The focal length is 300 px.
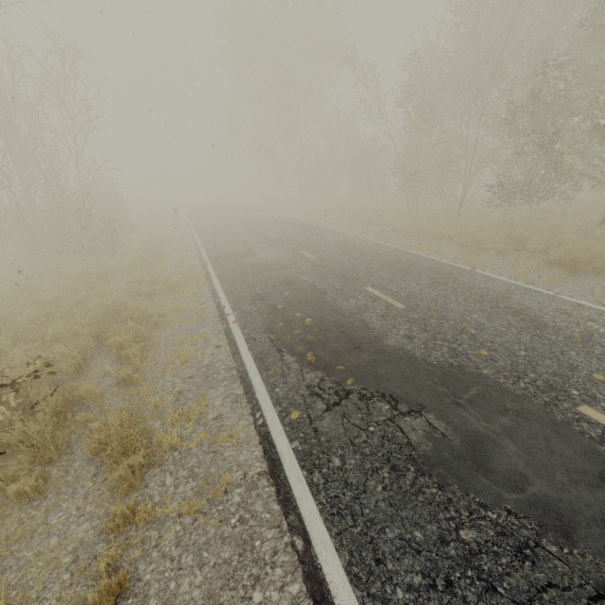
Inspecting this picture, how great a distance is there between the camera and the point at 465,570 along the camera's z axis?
97.8 inches

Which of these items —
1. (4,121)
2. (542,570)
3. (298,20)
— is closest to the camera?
(542,570)

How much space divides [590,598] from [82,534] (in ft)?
15.0

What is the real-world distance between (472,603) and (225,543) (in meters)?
2.18

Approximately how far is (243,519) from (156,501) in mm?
1087

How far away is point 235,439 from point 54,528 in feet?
6.72

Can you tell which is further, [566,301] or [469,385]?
[566,301]

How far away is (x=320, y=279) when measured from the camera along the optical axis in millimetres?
9070

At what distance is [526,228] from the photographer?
12570mm

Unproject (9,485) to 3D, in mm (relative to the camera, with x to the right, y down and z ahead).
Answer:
(-3633, 2271, 3756)

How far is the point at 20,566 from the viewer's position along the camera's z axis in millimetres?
2961

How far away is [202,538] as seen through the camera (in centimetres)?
306

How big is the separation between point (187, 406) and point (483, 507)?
410 cm

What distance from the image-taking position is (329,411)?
423 centimetres

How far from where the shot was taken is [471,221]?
1603 cm

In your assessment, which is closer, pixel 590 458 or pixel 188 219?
pixel 590 458

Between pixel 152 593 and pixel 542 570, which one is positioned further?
pixel 152 593

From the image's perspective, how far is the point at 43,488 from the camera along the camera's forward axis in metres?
3.65

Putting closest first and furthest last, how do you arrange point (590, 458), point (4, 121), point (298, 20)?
point (590, 458), point (4, 121), point (298, 20)

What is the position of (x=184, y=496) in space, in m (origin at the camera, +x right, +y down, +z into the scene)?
(-1.35, 2.24, 3.48)

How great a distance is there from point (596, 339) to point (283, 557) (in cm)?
605

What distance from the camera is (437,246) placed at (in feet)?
41.0
